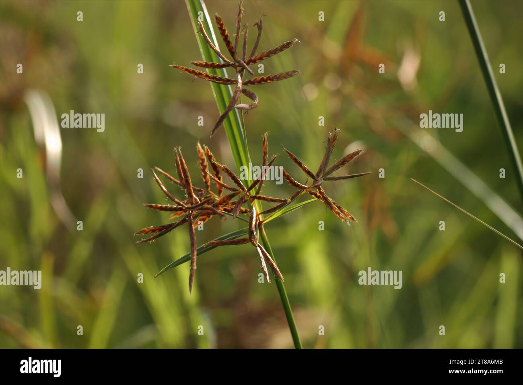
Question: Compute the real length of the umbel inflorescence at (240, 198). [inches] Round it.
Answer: Approximately 2 inches.

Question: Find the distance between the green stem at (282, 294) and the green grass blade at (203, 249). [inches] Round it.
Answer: Approximately 1 inch.

